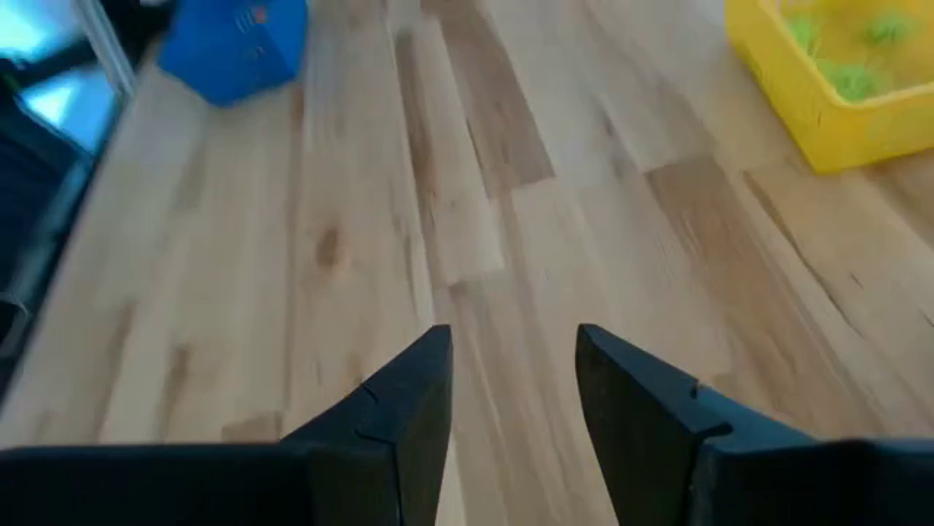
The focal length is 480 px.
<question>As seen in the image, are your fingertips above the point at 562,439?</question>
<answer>Yes.</answer>
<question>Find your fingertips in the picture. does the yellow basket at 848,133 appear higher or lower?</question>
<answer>Higher.</answer>
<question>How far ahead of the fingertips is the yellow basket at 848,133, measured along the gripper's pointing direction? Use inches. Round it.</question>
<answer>About 4 in.</answer>
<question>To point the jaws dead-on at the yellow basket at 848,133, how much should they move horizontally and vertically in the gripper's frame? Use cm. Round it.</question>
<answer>15 cm right and 4 cm up.</answer>
